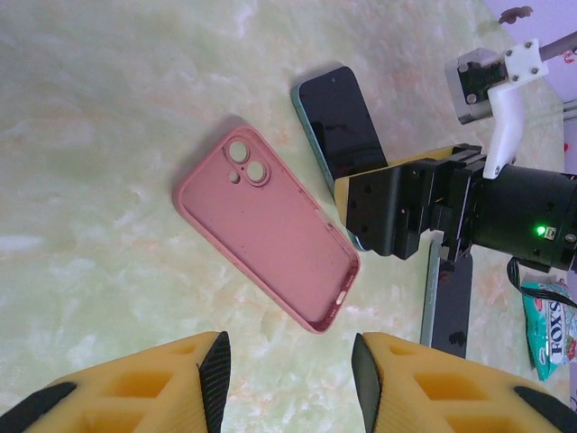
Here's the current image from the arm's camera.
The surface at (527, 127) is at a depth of 57.8 centimeters.
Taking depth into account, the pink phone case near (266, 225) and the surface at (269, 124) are 7.3 centimeters apart.
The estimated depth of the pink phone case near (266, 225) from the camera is 24.4 centimeters.
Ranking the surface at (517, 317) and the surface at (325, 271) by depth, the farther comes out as the surface at (517, 317).
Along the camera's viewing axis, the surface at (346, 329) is 28.6 centimeters out.
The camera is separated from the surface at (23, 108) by 16.6 centimeters.
